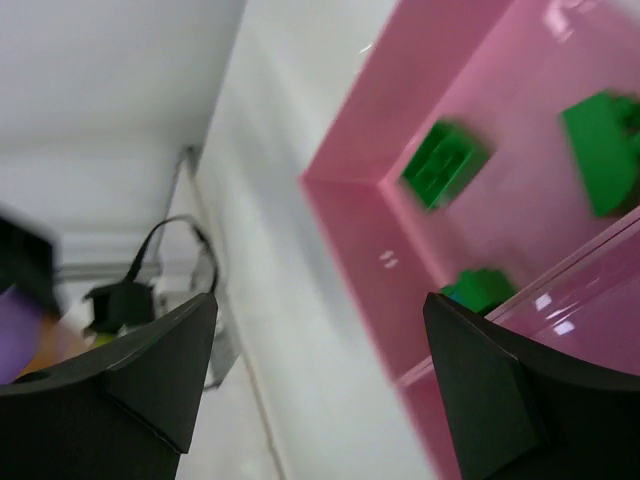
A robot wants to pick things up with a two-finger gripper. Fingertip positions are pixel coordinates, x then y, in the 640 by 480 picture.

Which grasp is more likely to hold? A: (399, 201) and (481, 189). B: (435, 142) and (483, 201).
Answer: B

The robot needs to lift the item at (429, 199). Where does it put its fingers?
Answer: [[421, 213], [491, 111]]

